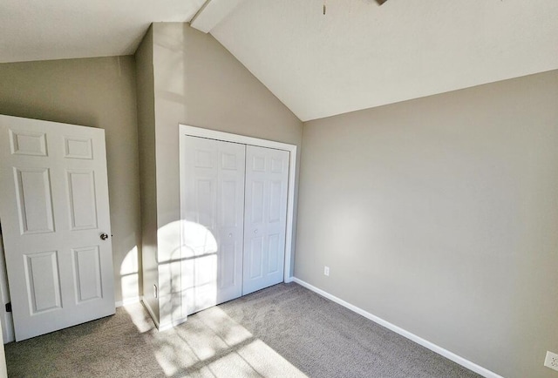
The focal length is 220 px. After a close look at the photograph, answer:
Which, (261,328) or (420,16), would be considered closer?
(420,16)

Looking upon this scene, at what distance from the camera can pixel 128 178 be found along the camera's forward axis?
2.49 m

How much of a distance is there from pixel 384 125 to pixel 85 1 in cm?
263

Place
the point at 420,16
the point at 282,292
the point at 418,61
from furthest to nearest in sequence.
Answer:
the point at 282,292 → the point at 418,61 → the point at 420,16

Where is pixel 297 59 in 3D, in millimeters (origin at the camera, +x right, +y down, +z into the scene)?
(189, -1305, 2232)

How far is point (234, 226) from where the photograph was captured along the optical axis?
271 centimetres

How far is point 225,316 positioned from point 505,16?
3.36 meters

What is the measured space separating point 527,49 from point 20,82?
12.8 feet

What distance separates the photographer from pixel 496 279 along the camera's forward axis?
1797 mm

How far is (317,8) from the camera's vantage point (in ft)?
5.59

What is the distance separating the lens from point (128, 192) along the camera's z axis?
250cm

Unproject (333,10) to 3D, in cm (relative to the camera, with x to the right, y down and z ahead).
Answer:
(41, -135, 168)

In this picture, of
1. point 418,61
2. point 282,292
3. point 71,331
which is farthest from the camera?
point 282,292

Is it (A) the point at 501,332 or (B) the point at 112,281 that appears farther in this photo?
(B) the point at 112,281

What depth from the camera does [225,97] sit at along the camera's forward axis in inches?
96.7

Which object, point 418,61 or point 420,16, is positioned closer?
point 420,16

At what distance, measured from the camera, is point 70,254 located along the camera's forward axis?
2121mm

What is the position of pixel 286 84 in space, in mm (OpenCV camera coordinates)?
(89, -1247, 2650)

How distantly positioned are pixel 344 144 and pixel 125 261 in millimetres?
2932

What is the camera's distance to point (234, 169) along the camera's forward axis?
8.61 ft

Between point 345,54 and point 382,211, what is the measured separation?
5.27 feet

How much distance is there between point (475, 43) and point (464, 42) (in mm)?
68

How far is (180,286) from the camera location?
229cm
